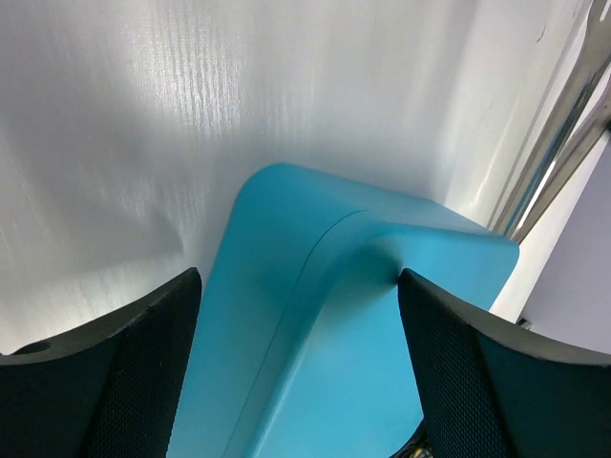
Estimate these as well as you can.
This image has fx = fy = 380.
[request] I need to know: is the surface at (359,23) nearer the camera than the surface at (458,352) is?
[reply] no
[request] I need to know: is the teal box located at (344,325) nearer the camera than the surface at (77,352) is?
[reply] no
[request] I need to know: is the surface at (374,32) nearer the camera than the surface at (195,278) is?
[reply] no
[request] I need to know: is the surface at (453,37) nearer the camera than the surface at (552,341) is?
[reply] no
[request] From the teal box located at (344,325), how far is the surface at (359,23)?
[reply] 12.6 cm
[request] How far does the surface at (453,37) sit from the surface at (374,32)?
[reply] 6.2 cm
